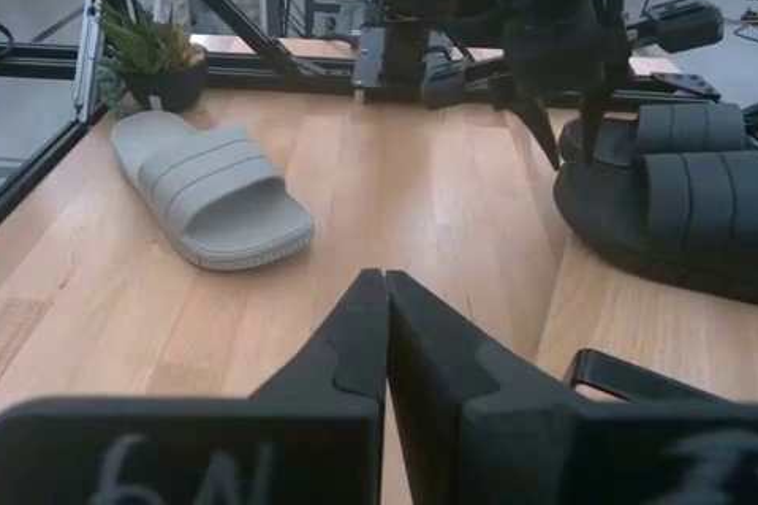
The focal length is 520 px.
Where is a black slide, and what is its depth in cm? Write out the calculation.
Position in the image: (681, 217)
Edges: (690, 287), (722, 153)
Size in pixels = sqrt((722 - 690)**2 + (287 - 153)**2) = 138 px
Actual size ~ 9.5 cm
Depth = focal length * actual size / size in pixels = 520 * 9.5 / 138 = 35.8 cm
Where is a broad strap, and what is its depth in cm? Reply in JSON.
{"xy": [712, 222], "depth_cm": 32.0}
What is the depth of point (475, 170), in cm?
51.8
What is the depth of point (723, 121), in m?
0.382
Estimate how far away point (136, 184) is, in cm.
45.2
